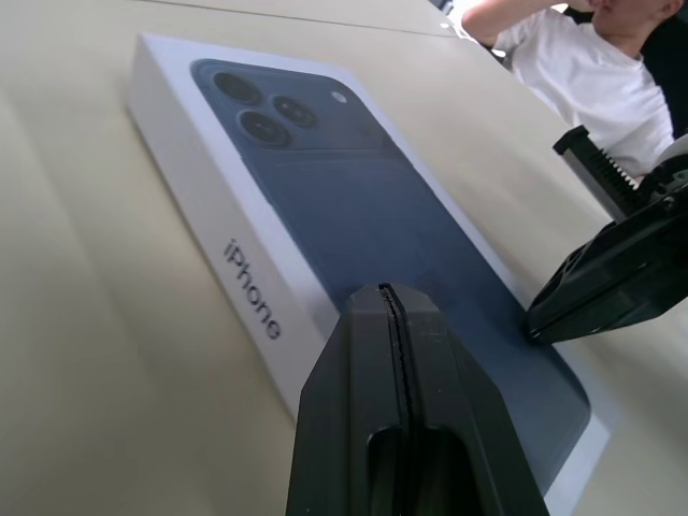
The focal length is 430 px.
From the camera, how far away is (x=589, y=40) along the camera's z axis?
0.890 meters

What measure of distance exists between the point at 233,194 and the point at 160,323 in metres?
0.038

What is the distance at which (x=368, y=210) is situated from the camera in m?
0.137

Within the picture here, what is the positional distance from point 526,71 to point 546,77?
4.4 centimetres

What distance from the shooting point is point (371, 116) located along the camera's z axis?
178 millimetres

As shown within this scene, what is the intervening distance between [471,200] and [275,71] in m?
0.134

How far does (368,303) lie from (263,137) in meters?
0.072

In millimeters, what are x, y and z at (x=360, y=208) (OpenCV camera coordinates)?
(5, -17, 136)

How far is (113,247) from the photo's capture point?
0.371ft

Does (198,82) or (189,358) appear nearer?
(189,358)

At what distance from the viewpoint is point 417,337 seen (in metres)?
0.071

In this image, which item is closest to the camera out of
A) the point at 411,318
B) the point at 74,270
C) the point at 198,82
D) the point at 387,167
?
the point at 411,318

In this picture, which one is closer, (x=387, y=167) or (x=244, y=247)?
(x=244, y=247)

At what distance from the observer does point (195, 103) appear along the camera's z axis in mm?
125

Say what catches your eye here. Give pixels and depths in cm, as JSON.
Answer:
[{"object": "white shirt", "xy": [581, 65], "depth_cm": 89.8}]

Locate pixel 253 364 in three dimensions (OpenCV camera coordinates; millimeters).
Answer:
(-24, 28, 113)

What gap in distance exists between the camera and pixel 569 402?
0.134m

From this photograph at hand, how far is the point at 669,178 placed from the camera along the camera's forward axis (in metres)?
0.178
